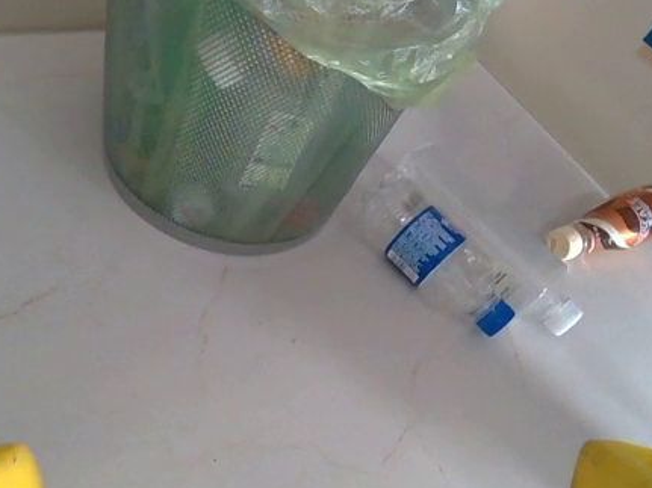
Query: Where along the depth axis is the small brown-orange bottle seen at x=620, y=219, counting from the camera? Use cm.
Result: 62.4 centimetres
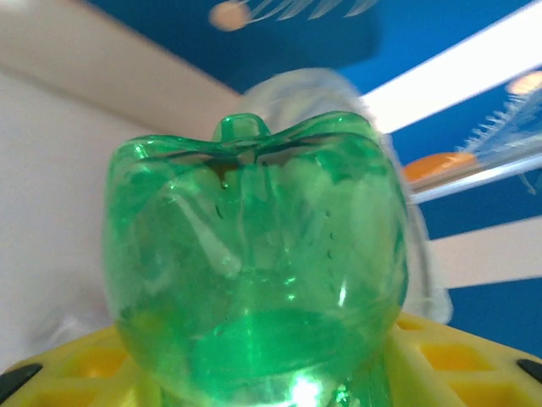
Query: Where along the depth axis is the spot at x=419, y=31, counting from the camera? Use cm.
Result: 38.4 centimetres
